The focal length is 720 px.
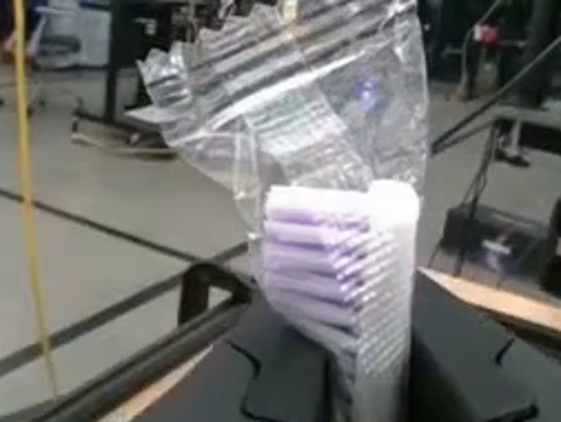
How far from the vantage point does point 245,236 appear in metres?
3.380

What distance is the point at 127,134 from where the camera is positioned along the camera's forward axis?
15.073 feet

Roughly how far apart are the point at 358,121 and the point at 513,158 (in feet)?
4.378

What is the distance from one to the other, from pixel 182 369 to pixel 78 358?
173.8 centimetres

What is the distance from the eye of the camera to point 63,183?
3754mm

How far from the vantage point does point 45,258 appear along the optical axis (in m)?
2.856

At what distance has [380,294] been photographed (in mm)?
77

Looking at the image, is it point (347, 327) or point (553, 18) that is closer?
point (347, 327)

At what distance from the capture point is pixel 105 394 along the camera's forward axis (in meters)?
0.519

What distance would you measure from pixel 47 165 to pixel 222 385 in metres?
4.166

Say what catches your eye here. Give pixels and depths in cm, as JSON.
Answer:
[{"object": "wrapped toothbrush", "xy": [333, 238], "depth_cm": 7.8}]

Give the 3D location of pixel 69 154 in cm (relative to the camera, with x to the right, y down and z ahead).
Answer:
(-127.2, -34.7, 430.7)

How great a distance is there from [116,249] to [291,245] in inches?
120.04

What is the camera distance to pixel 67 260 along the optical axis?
285.9 cm

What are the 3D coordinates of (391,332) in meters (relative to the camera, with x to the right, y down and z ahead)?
(0.012, 0.013, 0.078)

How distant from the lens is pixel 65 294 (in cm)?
258.6
